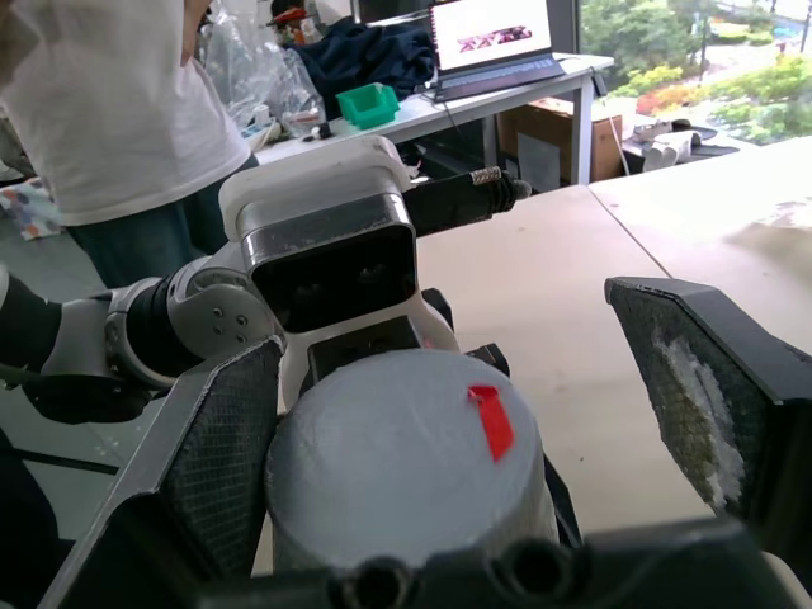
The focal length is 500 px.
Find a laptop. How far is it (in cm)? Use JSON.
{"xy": [491, 43], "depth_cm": 132.7}
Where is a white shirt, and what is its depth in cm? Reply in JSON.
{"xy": [124, 130], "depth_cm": 91.6}
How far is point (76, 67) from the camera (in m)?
0.867
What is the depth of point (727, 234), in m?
0.458
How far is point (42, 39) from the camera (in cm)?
84.6
